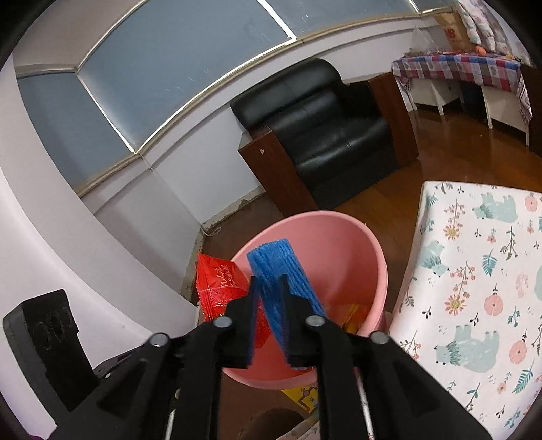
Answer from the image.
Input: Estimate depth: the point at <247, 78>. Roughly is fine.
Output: 1.2m
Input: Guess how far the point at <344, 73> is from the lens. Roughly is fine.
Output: 1.2m
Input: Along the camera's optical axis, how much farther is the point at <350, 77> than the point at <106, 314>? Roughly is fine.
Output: 0.7m
